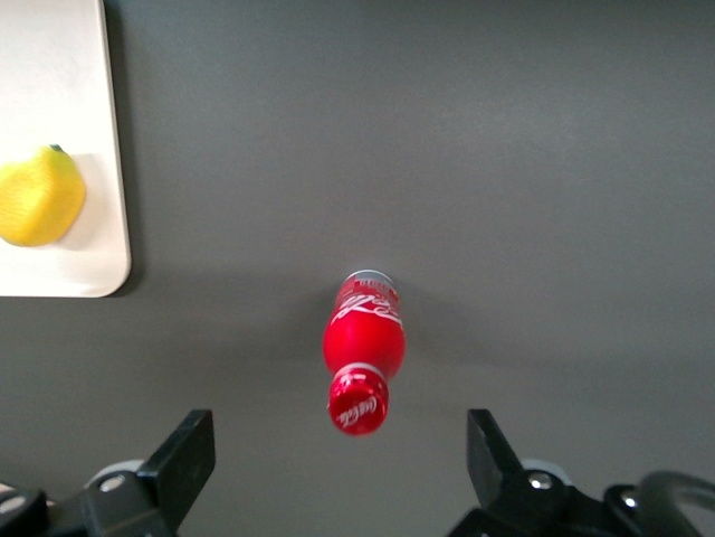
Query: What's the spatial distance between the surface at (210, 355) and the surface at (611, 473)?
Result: ~385 millimeters
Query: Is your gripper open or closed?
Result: My gripper is open.
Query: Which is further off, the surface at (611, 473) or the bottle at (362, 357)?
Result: the surface at (611, 473)
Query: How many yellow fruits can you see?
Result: I can see one yellow fruit.
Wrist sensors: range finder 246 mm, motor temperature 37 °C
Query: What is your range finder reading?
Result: 246 mm
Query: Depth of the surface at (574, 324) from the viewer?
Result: ~369 millimeters
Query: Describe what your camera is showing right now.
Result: A red bottle with white lettering stands on a grey surface between two black gripper fingers, with a yellow fruit on a pale tray at the upper left.
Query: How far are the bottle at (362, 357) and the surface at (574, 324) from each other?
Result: ~237 millimeters
